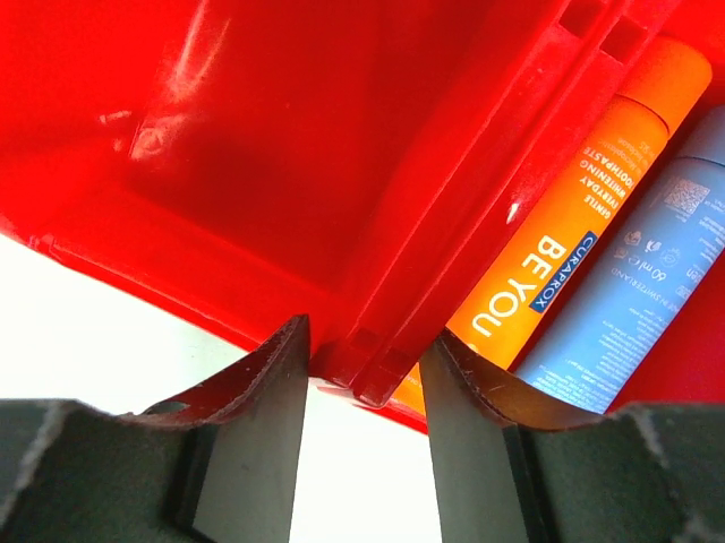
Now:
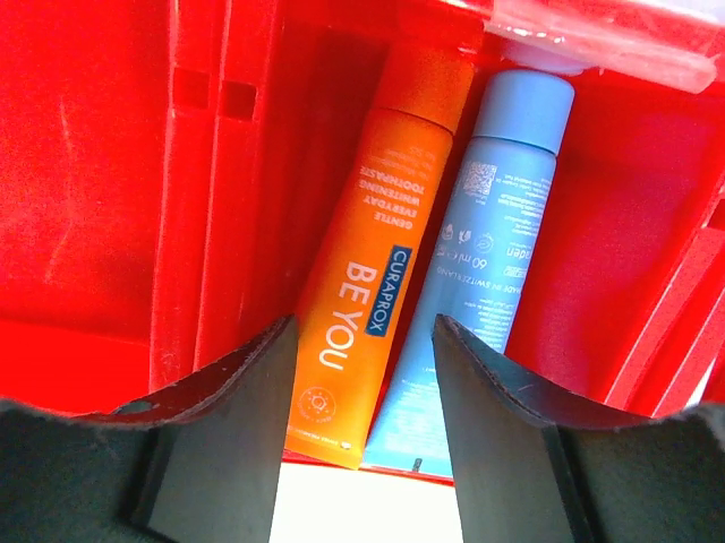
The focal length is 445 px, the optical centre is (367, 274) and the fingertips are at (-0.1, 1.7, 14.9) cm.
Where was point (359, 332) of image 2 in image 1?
[524, 304]
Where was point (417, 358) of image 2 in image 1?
[562, 346]
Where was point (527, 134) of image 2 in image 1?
out of view
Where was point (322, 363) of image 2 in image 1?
[472, 326]
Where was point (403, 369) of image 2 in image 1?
[545, 353]
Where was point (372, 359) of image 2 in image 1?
[521, 332]
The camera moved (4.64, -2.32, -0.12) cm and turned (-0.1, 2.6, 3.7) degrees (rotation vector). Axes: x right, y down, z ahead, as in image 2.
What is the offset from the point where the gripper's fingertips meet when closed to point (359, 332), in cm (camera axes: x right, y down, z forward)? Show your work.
In image 1: (524, 304)
Lens distortion: small
With the camera's turn undone = (524, 304) rotated by (0.1, -2.6, -3.7) degrees = (503, 293)
Disparity in x = 503 − 359 = 144 px
Pixels from centre = 503 − 367 = 136 px
Depth = (focal length × move right − pixels from centre × move ahead) ÷ disparity = (445 × 4.64 − 136 × (-0.12)) ÷ 144 = (2064.8 − (-16.32)) ÷ 144 = 2081.12 ÷ 144 = 14.5 cm
Right of the camera = (x − centre x) × depth ÷ focal length = (359 − 367) × 14.5 ÷ 445 = -0.3 cm
Down from the camera = (y − centre y) × depth ÷ focal length = (332 − 274) × 14.5 ÷ 445 = 1.9 cm
From the fingertips = (right, down, depth) − fingertips = (-0.3, 1.9, 14.5) − (-0.1, 1.7, 14.9) = (-0.2, 0.2, -0.4) cm
Between the fingers? yes
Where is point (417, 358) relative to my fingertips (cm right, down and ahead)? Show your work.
In image 1: (562, 346)
Lens distortion: small
With the camera's turn undone = (562, 346) rotated by (0.1, -2.6, -3.7) degrees = (542, 332)
Disparity in x = 542 − 417 = 125 px
Pixels from centre = 542 − 367 = 175 px
Depth = (focal length × move right − pixels from centre × move ahead) ÷ disparity = (445 × 4.64 − 175 × (-0.12)) ÷ 125 = (2064.8 − (-21)) ÷ 125 = 2085.8 ÷ 125 = 16.7 cm
Right of the camera = (x − centre x) × depth ÷ focal length = (417 − 367) × 16.7 ÷ 445 = 1.9 cm
Down from the camera = (y − centre y) × depth ÷ focal length = (358 − 274) × 16.7 ÷ 445 = 3.2 cm
From the fingertips = (right, down, depth) − fingertips = (1.9, 3.2, 16.7) − (-0.1, 1.7, 14.9) = (2.0, 1.5, 1.8) cm
Between the fingers? no
